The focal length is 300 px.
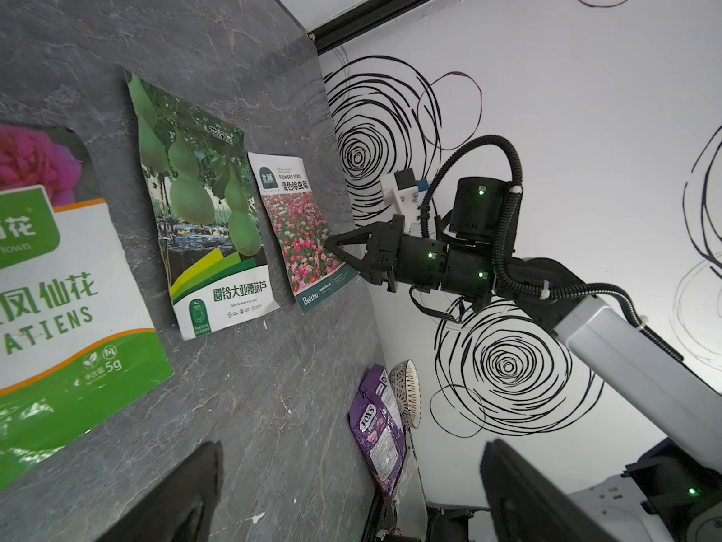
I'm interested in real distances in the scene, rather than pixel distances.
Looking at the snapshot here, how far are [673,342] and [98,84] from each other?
0.819 m

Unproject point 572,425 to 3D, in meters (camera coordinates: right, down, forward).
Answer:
(0.420, 0.288, 0.615)

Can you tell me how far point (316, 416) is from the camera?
354mm

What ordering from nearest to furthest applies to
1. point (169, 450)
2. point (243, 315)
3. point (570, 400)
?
point (169, 450)
point (243, 315)
point (570, 400)

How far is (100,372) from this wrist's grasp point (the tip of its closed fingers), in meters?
0.151

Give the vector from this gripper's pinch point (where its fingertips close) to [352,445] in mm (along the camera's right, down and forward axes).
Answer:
(-10, 182, 335)

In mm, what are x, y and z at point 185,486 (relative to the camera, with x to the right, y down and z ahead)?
(-42, 48, 71)

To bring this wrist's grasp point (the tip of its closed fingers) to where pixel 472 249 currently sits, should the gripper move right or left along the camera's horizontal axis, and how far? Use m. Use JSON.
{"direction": "right", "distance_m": 0.132}

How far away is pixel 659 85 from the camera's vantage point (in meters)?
0.485

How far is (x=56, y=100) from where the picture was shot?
0.161 metres

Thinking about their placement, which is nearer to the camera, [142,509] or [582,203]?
[142,509]

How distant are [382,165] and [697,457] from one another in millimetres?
557

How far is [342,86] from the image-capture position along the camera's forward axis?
2.020 ft

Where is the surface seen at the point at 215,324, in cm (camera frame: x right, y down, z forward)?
(-11.5, 3.9, 23.4)

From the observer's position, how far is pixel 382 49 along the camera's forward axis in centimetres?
58.4

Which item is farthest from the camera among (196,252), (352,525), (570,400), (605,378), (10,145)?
(570,400)

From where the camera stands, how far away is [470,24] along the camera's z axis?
1.769ft

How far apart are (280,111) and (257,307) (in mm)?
252

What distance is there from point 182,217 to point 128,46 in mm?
114

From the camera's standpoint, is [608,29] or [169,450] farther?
[608,29]

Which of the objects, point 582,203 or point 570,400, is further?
point 570,400

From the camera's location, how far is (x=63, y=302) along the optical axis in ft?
0.482

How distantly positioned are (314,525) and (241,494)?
4.96 inches

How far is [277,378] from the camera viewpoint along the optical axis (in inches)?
11.81

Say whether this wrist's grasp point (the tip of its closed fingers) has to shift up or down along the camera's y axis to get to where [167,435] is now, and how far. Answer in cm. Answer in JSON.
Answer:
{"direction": "down", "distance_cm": 4.7}

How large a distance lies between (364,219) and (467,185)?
1.085 ft

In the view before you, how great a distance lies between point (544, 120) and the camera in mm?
534
